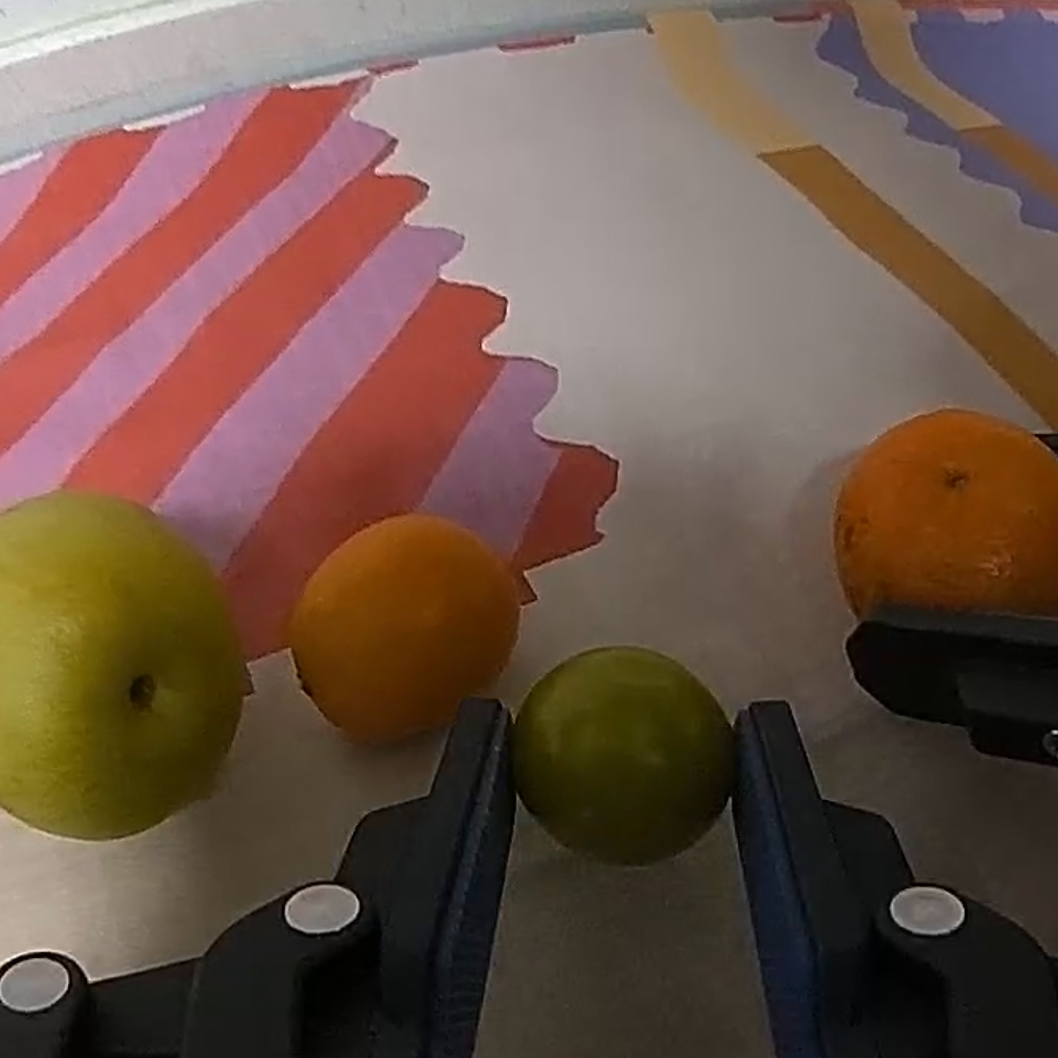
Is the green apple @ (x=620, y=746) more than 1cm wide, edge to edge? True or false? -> True.
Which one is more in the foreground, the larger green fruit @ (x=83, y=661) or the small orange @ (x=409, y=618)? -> larger green fruit
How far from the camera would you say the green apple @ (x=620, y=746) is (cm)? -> 10.5
